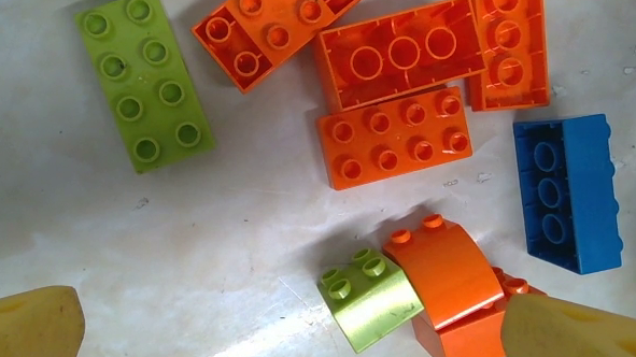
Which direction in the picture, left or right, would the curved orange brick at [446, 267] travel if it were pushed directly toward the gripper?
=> Left.
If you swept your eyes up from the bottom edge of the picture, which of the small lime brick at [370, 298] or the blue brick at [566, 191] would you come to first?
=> The small lime brick.
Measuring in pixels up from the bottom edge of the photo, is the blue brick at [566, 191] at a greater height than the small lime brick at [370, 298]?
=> Yes.
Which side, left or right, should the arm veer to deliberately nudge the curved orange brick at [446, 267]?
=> Right.
